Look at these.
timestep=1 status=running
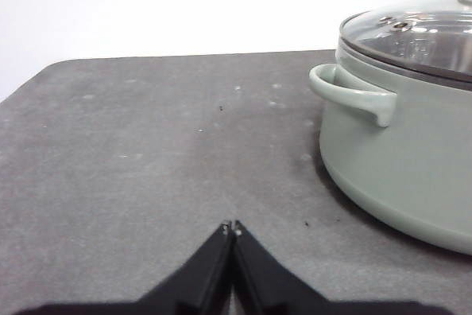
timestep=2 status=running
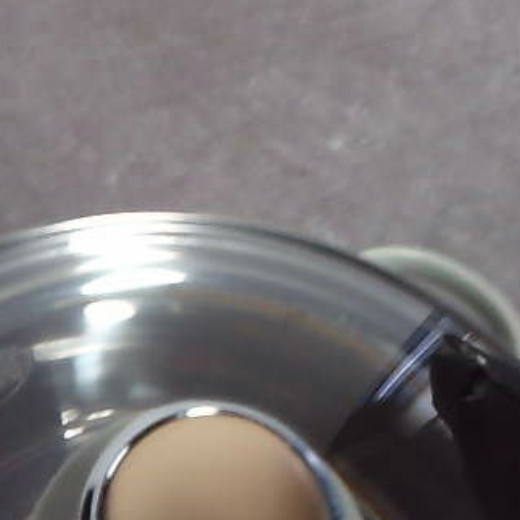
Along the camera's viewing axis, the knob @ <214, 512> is 0.131 metres out.
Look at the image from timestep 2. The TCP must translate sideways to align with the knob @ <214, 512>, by 0.004 metres to the right.
